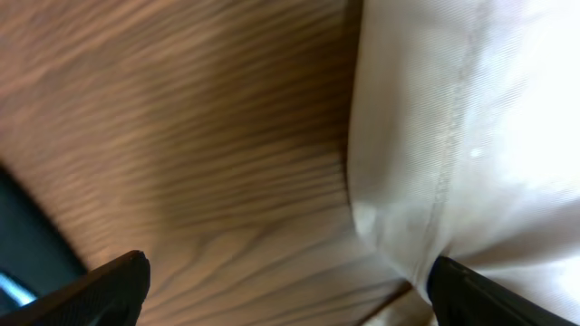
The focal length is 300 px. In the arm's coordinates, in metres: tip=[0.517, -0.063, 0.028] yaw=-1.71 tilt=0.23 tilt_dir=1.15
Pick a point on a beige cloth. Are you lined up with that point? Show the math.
Beige cloth: at (464, 150)
Spot straight below the gripper: (305, 216)
Gap right in the image ≈ 0.054 m
Gap up in the image ≈ 0.036 m
Image right, in the arm's axes = (cos(yaw), sin(yaw)) = (cos(-1.71), sin(-1.71)) = (-0.139, -0.990)
Image up, in the arm's axes = (-sin(yaw), cos(yaw)) = (0.990, -0.139)
Move = gap right × image right + gap up × image up = 0.054 × (-0.139, -0.990) + 0.036 × (0.990, -0.139) = (0.028, -0.058) m
Target = tip + move = (0.517, -0.063) + (0.028, -0.058) = (0.545, -0.121) m
Length of the move = √(0.028² + (-0.058)²) = 0.064 m
Lined up (within 0.02 m)? 0.064 ≥ 0.02, so no
